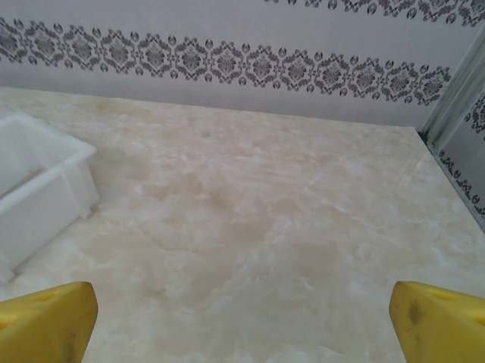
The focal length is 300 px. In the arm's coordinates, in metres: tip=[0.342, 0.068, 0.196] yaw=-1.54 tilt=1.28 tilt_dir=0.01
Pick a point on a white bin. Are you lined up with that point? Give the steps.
White bin: at (48, 189)
Where the gripper would land, going straight down: below the image
Gap right in the image ≈ -0.170 m
Gap up in the image ≈ 0.153 m
Image right, in the arm's axes = (cos(yaw), sin(yaw)) = (cos(-1.54), sin(-1.54)) = (0.031, -1.000)
Image up, in the arm's axes = (-sin(yaw), cos(yaw)) = (1.000, 0.031)
Move = gap right × image right + gap up × image up = -0.170 × (0.031, -1.000) + 0.153 × (1.000, 0.031) = (0.148, 0.175) m
Target = tip + move = (0.342, 0.068) + (0.148, 0.175) = (0.490, 0.243) m
Distance to move = √(0.148² + 0.175²) = 0.229 m
Lined up (within 0.02 m)? 0.229 ≥ 0.02, so no
